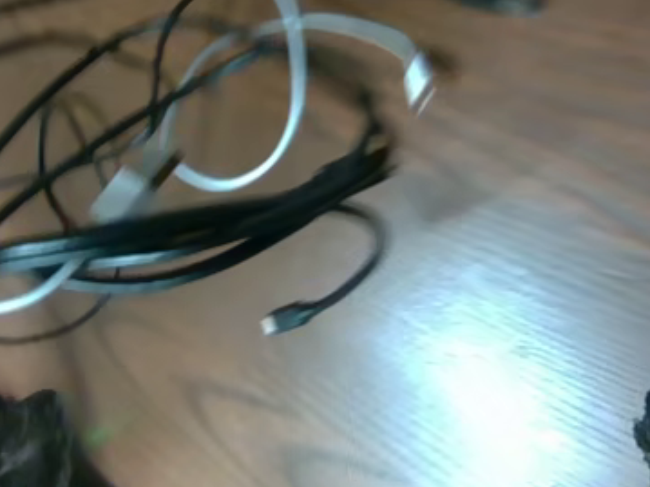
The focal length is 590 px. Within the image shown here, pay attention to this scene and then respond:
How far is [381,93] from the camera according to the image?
1.008 ft

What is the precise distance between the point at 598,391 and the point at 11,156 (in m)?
0.503

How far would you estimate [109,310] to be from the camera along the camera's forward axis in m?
0.488

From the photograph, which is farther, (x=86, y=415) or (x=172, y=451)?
(x=86, y=415)

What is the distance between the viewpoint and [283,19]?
33.3 centimetres

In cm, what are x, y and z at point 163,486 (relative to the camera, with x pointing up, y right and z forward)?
(-20.1, -13.4, 49.6)

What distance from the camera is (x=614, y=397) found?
27.2 centimetres

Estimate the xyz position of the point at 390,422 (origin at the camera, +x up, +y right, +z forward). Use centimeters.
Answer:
(-10.6, 3.9, 34.9)

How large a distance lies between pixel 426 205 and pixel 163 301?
23.1cm

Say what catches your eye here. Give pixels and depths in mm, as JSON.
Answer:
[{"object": "table", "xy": [618, 174], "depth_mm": 251}]

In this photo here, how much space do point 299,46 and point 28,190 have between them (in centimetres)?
32.0

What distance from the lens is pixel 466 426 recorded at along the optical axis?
0.320 m

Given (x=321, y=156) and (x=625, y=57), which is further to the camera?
(x=321, y=156)

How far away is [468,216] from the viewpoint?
29.4cm

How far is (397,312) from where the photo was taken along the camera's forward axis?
0.330 meters

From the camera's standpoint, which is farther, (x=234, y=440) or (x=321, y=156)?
(x=234, y=440)

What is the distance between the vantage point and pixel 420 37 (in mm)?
288

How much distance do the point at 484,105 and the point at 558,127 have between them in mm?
36
